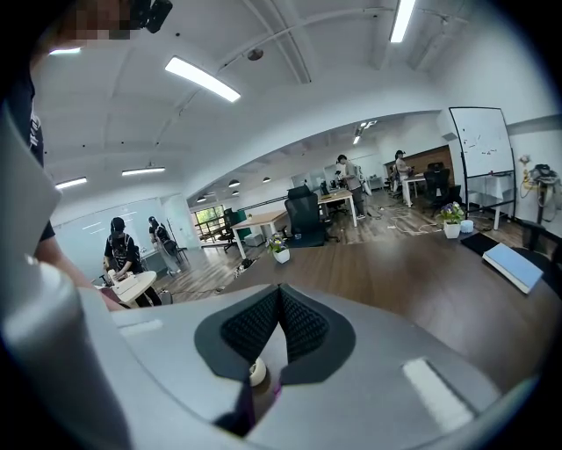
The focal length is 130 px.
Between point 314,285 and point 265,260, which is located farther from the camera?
point 265,260

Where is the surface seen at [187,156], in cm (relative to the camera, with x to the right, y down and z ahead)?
(-338.9, -230.8, 396.1)

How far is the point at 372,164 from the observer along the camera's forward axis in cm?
464.6

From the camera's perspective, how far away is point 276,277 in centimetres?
56.7

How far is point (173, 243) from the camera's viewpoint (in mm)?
3092

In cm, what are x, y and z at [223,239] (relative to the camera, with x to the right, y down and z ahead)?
(-165.1, 56.8, 361.3)

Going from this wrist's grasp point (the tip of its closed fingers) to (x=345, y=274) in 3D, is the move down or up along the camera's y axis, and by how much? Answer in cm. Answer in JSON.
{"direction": "down", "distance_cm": 15.1}

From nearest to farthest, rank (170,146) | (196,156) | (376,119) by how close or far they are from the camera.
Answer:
1. (376,119)
2. (170,146)
3. (196,156)

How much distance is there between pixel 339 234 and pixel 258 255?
174.7 cm

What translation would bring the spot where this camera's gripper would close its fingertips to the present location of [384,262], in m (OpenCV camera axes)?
(0.398, 0.109, 0.311)

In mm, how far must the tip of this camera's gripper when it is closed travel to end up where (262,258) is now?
718

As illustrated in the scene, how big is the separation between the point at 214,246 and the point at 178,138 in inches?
148.88

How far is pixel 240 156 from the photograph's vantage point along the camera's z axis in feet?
10.477

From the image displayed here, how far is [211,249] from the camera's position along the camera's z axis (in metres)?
4.366

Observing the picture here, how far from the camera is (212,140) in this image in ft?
11.055

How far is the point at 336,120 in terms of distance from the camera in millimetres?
2139

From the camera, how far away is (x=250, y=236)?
3420 mm

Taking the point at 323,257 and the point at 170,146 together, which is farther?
the point at 170,146

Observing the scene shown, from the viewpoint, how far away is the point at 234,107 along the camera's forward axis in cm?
280.1

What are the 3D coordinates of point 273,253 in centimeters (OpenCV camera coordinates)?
(-3.9, 17.5, 67.4)

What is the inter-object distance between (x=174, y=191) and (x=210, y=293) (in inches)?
176.06

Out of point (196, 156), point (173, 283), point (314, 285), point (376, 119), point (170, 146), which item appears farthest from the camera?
point (196, 156)

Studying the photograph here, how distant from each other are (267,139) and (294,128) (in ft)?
2.222

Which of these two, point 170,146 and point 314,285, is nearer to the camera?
point 314,285

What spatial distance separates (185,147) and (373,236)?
5673 millimetres

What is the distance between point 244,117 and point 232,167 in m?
1.360

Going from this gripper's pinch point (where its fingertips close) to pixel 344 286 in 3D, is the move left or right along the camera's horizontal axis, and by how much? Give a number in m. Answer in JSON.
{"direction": "right", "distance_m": 0.217}
